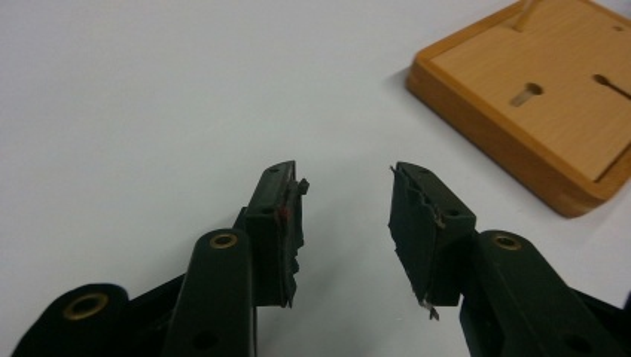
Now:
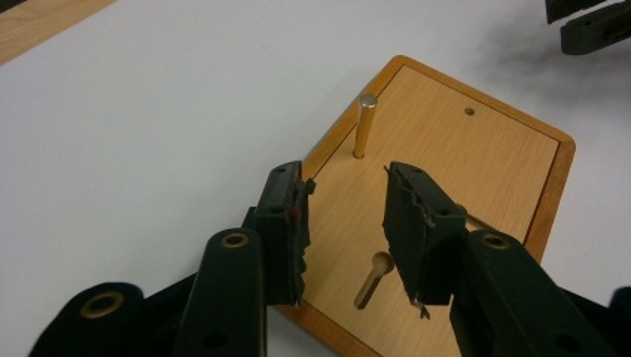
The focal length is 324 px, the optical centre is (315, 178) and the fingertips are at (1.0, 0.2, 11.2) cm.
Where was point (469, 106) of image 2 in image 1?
[617, 25]
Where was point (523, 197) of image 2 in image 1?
out of view
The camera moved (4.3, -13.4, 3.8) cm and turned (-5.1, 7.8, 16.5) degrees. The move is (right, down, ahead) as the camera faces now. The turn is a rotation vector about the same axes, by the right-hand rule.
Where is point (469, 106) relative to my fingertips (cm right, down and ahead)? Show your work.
Match in image 1: (617, 25)
Lens distortion: small
Without the rotation = (617, 25) rotated by (5.1, -7.8, -16.5) degrees = (503, -65)
Parallax in y = -65 - 106 = -171 px
Pixels from centre = -65 - 178 = -243 px
Depth = (focal length * move down - pixels from centre * move ahead) / parallax = (324 * (-13.4) - (-243) * 3.8) / (-171) = (-4341.6 - (-923.4)) / (-171) = -3418.2 / (-171) = 20.0 cm
Right of the camera = (x - centre x) * depth / focal length = (469 - 315) * 20.0 / 324 = 9.5 cm
Down from the camera = (y - centre y) * depth / focal length = (106 - 178) * 20.0 / 324 = -4.4 cm
From the fingertips = (right, down, depth) - fingertips = (9.5, -4.4, 20.0) - (1.0, 0.2, 11.2) = (8.5, -4.6, 8.8) cm
Between the fingers? no
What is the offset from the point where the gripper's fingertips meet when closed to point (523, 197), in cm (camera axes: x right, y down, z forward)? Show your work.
Match in image 1: out of view, so can't triangulate
Depth by eye ≈ 16.7 cm
Right of the camera = (x - centre x) * depth / focal length = (523 - 315) * 16.7 / 324 = 10.7 cm
Down from the camera = (y - centre y) * depth / focal length = (197 - 178) * 16.7 / 324 = 1.0 cm
From the fingertips = (right, down, depth) - fingertips = (10.7, 1.0, 16.7) - (1.0, 0.2, 11.2) = (9.7, 0.8, 5.5) cm
Between the fingers? no
